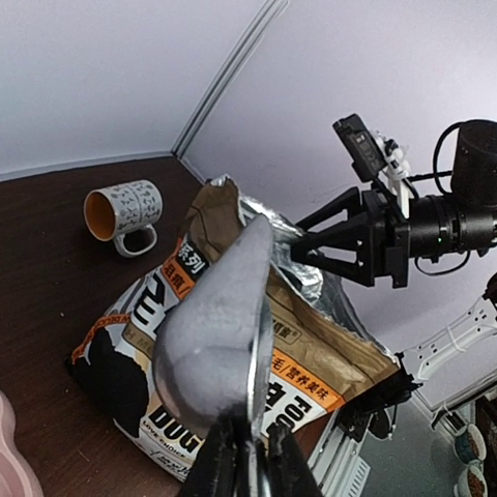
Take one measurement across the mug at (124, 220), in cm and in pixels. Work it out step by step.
Actual span: about 13.1 cm
Edge pixels: (88, 228), (161, 213)
Apparent span = sqrt((161 - 88)^2 + (228 - 213)^2) = 75 px
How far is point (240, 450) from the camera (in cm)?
7.9
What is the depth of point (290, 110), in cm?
77.2
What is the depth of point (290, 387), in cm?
28.6
